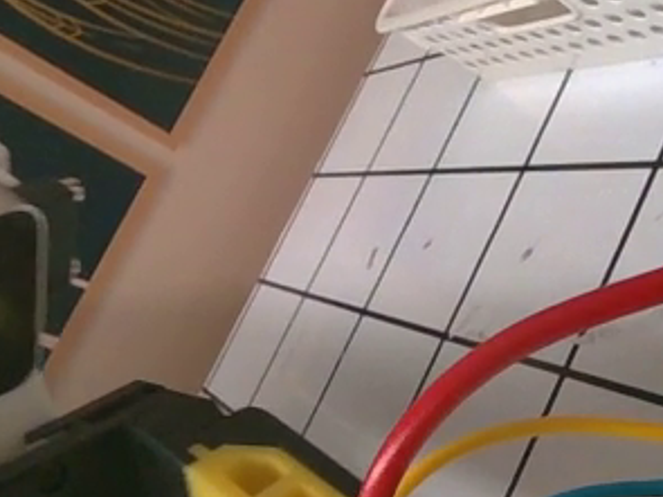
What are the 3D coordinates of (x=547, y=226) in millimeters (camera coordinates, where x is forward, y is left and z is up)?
(433, -106, 11)

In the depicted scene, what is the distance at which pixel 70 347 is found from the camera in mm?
762

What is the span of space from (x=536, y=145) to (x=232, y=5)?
41.7cm

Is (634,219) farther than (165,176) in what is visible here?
No

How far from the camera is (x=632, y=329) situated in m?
0.349

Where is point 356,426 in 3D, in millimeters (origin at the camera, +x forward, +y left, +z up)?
(495, -14, -99)

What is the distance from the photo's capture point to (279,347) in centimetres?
64.0

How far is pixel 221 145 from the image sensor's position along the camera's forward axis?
2.635 ft

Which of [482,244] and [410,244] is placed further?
[410,244]

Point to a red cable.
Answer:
[598,313]

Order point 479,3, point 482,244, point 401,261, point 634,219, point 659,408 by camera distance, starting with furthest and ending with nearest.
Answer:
point 401,261 → point 482,244 → point 479,3 → point 634,219 → point 659,408

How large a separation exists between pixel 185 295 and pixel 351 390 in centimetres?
31.2

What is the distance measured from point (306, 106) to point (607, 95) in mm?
425

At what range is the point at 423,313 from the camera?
0.491 meters

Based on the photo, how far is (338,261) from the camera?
625mm

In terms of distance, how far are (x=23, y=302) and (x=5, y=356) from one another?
12 millimetres

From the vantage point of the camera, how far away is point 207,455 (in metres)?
0.181

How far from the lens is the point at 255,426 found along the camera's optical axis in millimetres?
191
